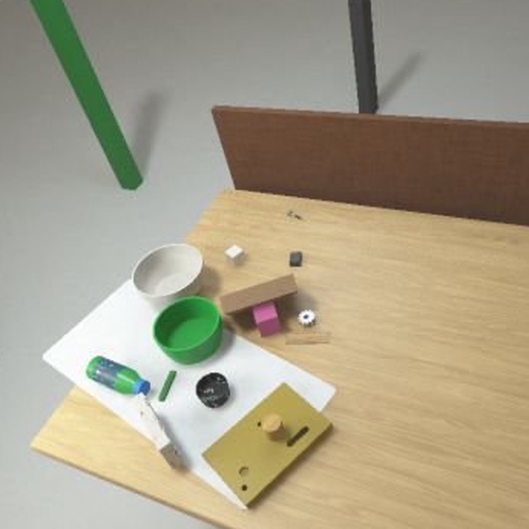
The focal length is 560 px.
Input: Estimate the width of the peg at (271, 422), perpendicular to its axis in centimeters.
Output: 3.1
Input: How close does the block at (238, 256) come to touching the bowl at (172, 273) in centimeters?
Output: 5.6
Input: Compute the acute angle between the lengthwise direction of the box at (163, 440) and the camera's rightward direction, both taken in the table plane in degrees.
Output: 58
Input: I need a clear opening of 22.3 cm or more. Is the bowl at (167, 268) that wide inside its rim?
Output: No.
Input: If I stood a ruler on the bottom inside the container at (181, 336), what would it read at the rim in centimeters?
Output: 5.1
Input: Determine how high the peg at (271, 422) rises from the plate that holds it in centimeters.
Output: 3.1
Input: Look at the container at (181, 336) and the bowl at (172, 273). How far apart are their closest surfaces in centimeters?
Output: 1.1
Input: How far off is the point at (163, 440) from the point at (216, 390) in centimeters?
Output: 14.7
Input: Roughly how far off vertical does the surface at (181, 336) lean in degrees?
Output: 89
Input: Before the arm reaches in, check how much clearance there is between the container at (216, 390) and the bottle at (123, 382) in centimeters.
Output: 9.1
